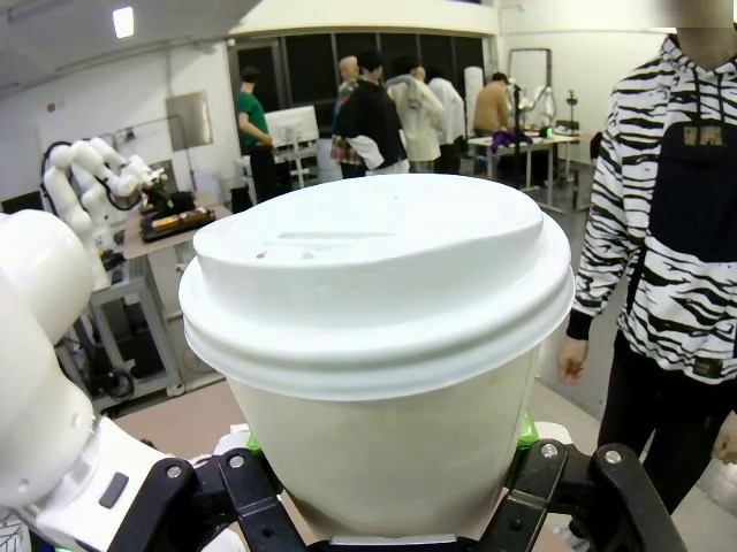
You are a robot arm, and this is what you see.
How far into the scene is the person near 668,207, counting from the camera? 0.55 m
What is the direct line distance between the person near 668,207 and the spot at 180,110? 6.35 m
is the camera less than 3 m away from the spot at 431,87
(yes/no) no
i need the depth for the spot at 487,148 3.92 m
Can you see whether the spot at 127,135 or the spot at 149,198 is farther from the camera? the spot at 127,135
What's the range from the camera to the spot at 150,121? 5.22 m
How far is the spot at 419,167 from where the picture was taken? 3.44 m
